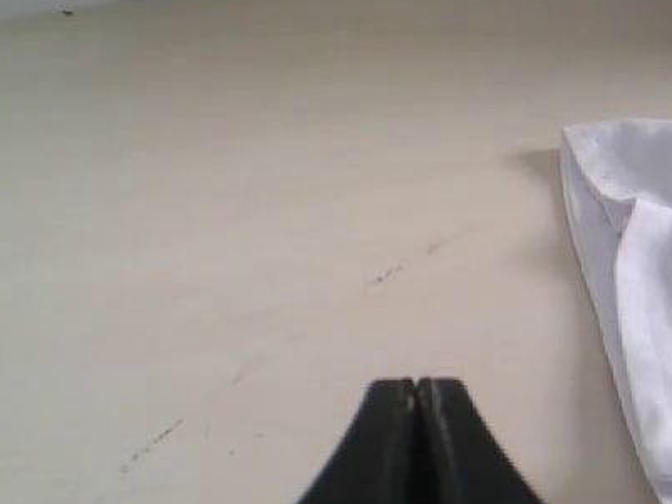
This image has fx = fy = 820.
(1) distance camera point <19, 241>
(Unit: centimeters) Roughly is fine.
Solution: I'd estimate 44 cm.
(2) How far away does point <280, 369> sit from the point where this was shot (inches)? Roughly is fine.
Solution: Its depth is about 13 in.
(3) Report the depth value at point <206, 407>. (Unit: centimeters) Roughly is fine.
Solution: It's roughly 34 cm from the lens.
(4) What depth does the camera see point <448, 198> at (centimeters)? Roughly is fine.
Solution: Around 40 cm.
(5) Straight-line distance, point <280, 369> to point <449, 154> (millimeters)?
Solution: Straight line: 153 mm.
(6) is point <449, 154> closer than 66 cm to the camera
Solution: yes
